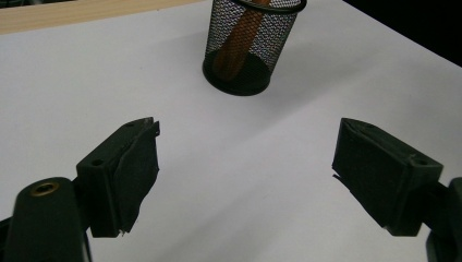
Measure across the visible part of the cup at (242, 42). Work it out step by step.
True size ≈ 7.5 cm
Endpoints: (208, 37), (281, 49)
Size in the image = √((281 - 208)² + (49 - 37)²) = 74 px
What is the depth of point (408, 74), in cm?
36.7
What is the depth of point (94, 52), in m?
0.26
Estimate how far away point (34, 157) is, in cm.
17.8
